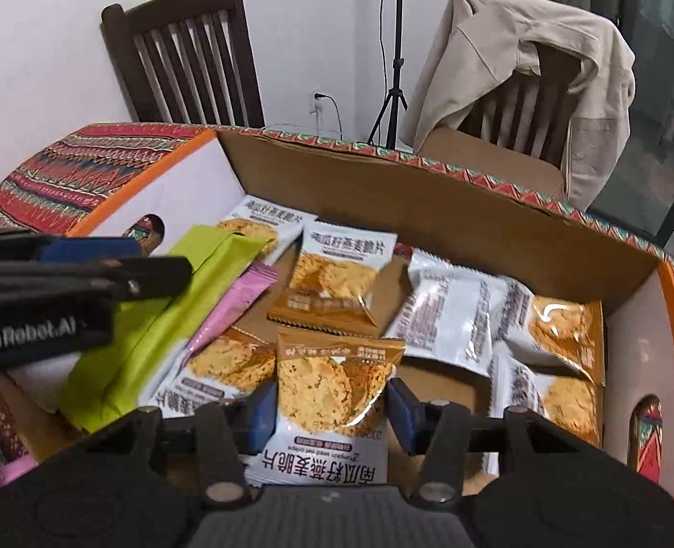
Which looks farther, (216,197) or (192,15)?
(192,15)

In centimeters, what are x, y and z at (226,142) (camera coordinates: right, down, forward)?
(-8.2, -10.0, 24.8)

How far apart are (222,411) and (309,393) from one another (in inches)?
1.82

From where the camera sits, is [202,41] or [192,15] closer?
[192,15]

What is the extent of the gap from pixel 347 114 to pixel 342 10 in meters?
0.501

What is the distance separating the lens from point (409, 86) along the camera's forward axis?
132.0 cm

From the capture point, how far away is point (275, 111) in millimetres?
1111

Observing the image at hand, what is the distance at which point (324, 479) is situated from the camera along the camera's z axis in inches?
4.21

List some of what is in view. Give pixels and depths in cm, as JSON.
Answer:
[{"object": "oat-crisp packet", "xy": [331, 387], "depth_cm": 13.0}, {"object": "box", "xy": [428, 204], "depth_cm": 20.9}]

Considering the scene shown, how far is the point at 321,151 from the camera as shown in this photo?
0.728 ft

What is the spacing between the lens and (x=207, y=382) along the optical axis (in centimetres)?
14.6

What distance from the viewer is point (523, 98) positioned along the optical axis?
74.4 centimetres

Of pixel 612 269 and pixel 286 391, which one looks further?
pixel 612 269

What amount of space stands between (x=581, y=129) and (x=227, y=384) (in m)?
0.931

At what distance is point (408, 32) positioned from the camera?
1.156 m

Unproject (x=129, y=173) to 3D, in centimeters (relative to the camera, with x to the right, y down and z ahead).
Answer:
(-23.4, -11.8, 35.0)

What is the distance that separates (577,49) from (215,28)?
85.3 cm

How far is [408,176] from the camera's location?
0.670ft
